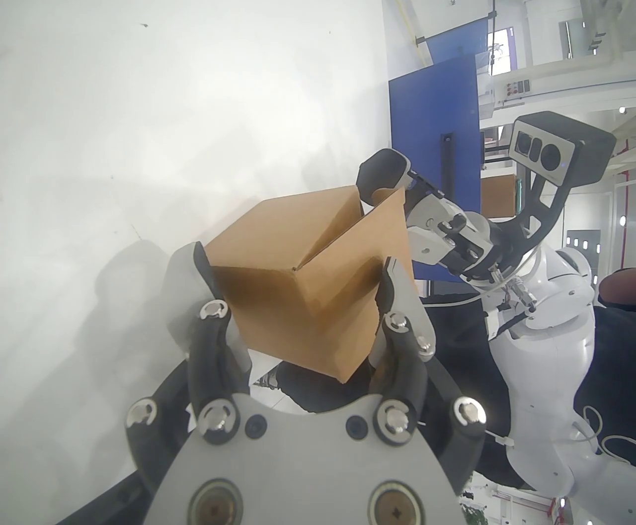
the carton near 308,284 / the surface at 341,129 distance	26.8 cm
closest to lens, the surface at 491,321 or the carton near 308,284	The carton near 308,284
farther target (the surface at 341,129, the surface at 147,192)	The surface at 341,129
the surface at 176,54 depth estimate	12.9 cm
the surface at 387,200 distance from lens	13.1 cm
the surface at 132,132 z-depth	11.4 cm
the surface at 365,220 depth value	11.7 cm
